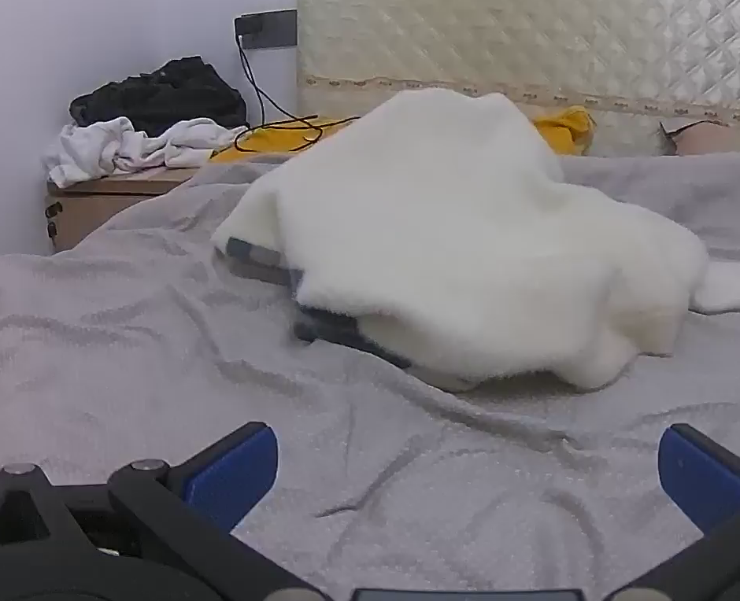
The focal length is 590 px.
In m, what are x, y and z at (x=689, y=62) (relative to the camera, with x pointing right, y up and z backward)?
(0.573, 0.445, -0.908)

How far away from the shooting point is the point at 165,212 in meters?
0.827

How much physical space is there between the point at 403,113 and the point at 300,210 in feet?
0.836

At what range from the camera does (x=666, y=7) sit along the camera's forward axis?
89.3 cm

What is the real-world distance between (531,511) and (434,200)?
0.461m

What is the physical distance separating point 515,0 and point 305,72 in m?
0.492

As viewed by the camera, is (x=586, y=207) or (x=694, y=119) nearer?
(x=586, y=207)

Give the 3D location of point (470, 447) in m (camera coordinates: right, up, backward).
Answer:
(0.064, -0.097, -0.376)

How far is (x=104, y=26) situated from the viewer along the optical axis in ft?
4.342

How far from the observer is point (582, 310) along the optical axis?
0.481 meters

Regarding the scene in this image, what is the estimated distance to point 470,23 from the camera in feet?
3.492

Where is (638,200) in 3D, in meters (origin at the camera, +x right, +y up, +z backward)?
(0.366, 0.139, -0.747)

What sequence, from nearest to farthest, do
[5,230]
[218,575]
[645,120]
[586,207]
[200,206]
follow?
[218,575] < [586,207] < [200,206] < [645,120] < [5,230]

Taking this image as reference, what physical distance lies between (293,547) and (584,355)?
0.268 metres

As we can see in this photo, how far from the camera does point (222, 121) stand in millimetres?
1353

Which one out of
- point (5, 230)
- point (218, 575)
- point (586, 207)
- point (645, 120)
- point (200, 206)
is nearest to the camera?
point (218, 575)

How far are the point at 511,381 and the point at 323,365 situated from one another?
0.499 ft

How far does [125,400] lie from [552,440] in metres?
0.340

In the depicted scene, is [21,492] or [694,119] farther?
[694,119]

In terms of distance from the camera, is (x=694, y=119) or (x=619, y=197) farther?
(x=694, y=119)

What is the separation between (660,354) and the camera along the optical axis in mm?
456

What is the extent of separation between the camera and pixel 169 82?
1.347 m

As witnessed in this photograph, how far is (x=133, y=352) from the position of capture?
519 millimetres
